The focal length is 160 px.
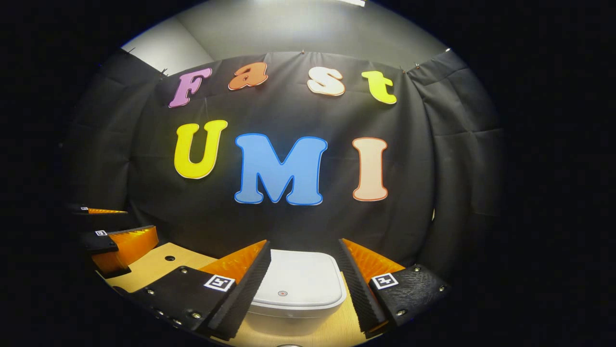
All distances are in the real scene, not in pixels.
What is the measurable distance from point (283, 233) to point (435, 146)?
2.888ft

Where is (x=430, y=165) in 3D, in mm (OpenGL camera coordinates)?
(645, 70, -592)

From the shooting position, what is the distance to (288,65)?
1.880 feet

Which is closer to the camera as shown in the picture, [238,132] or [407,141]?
[238,132]

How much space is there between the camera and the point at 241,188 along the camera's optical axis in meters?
0.537

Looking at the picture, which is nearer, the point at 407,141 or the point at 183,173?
the point at 183,173

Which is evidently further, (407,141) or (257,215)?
(407,141)

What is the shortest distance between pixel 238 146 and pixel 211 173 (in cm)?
16.3

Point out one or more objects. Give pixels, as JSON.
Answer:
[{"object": "garbage bin", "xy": [298, 286]}]

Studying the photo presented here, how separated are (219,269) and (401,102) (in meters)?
0.966

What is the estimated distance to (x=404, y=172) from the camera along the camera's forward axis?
60.6 cm

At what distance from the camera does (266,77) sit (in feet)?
1.832

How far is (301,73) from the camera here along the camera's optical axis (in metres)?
0.577

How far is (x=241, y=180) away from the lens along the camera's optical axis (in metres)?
0.540

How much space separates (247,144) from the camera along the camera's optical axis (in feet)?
1.770

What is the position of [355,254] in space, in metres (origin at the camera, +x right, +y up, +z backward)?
(0.040, -0.070, -0.104)

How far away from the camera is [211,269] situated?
0.071 m

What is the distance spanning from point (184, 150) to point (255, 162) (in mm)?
363
